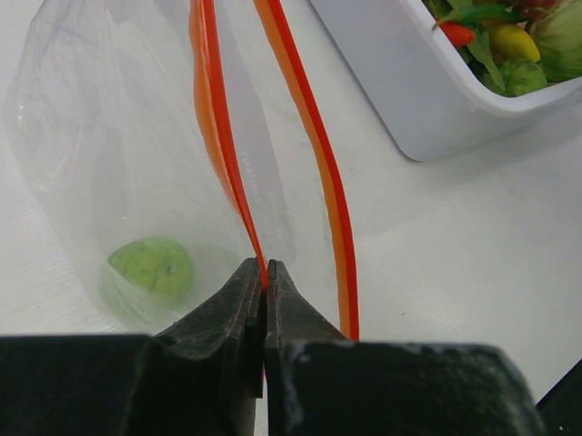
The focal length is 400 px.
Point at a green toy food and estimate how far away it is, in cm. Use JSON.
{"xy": [153, 262], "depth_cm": 34.4}
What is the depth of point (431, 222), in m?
0.440
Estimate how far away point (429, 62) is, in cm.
35.5
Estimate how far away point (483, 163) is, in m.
0.492
